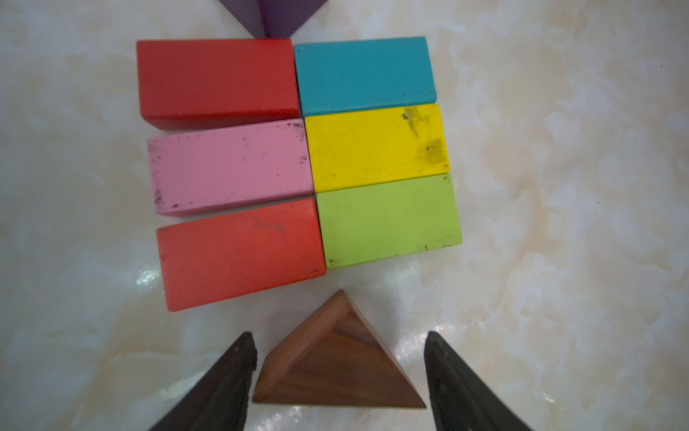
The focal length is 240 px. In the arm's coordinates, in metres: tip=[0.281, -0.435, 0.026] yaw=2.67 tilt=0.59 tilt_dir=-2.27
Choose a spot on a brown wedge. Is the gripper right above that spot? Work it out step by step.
Brown wedge: at (336, 368)
Spot straight below the gripper: (341, 346)
Offset right in the image ≈ -0.004 m
Offset up in the image ≈ -0.001 m
Image right, in the arm's axes = (cos(yaw), sin(yaw)) = (cos(2.67), sin(2.67)) = (-0.891, 0.454)
Image up, in the arm's axes = (-sin(yaw), cos(yaw)) = (-0.454, -0.891)
Move = offset right * image right + offset up * image up = -0.004 * (-0.891, 0.454) + (-0.001) * (-0.454, -0.891) = (0.004, -0.001) m
New position = tip + move = (0.281, -0.435) + (0.004, -0.001) = (0.285, -0.436) m
Distance to move = sqrt(0.004^2 + (-0.001)^2) = 0.004 m
Lined up (within 0.02 m)? 0.004 < 0.02, so yes
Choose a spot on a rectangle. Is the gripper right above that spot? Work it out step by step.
Rectangle: at (298, 164)
Spot straight below the gripper: (341, 346)
Offset right in the image ≈ -0.017 m
Offset up in the image ≈ 0.068 m
Image right, in the arm's axes = (cos(yaw), sin(yaw)) = (cos(2.67), sin(2.67)) = (-0.891, 0.454)
Image up, in the arm's axes = (-sin(yaw), cos(yaw)) = (-0.454, -0.891)
Move = offset right * image right + offset up * image up = -0.017 * (-0.891, 0.454) + 0.068 * (-0.454, -0.891) = (-0.016, -0.068) m
New position = tip + move = (0.281, -0.435) + (-0.016, -0.068) = (0.265, -0.503) m
Distance to move = sqrt((-0.016)^2 + (-0.068)^2) = 0.070 m
Lined up (within 0.02 m)? 0.070 >= 0.02, so no
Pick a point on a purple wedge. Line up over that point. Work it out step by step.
Purple wedge: at (267, 14)
Spot straight below the gripper: (341, 346)
Offset right in the image ≈ -0.030 m
Offset up in the image ≈ 0.122 m
Image right, in the arm's axes = (cos(yaw), sin(yaw)) = (cos(2.67), sin(2.67)) = (-0.891, 0.454)
Image up, in the arm's axes = (-sin(yaw), cos(yaw)) = (-0.454, -0.891)
Move = offset right * image right + offset up * image up = -0.030 * (-0.891, 0.454) + 0.122 * (-0.454, -0.891) = (-0.029, -0.122) m
New position = tip + move = (0.281, -0.435) + (-0.029, -0.122) = (0.252, -0.557) m
Distance to move = sqrt((-0.029)^2 + (-0.122)^2) = 0.125 m
Lined up before moving (within 0.02 m)? 0.125 >= 0.02, so no
